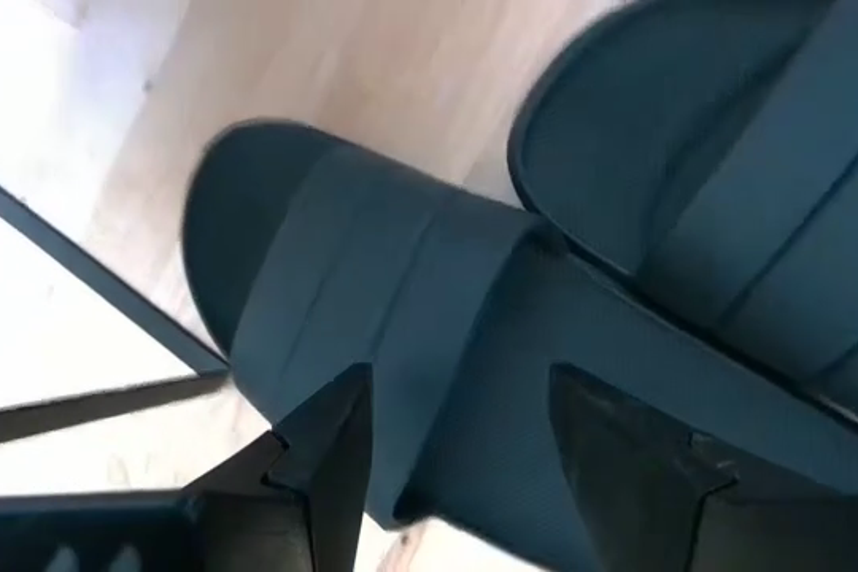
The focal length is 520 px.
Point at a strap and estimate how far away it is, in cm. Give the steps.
Pixel: (852, 70)
Endpoints: (751, 124), (834, 185)
Apparent span = sqrt((834 - 751)^2 + (185 - 124)^2) = 103 px
Physical span ≈ 2.1 cm
Distance from the camera = focal length * physical span / apparent span = 520 * 2.1 / 103 = 10.6 cm
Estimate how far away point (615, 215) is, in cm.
14.2
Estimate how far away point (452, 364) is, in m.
0.12
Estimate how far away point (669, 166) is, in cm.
13.8
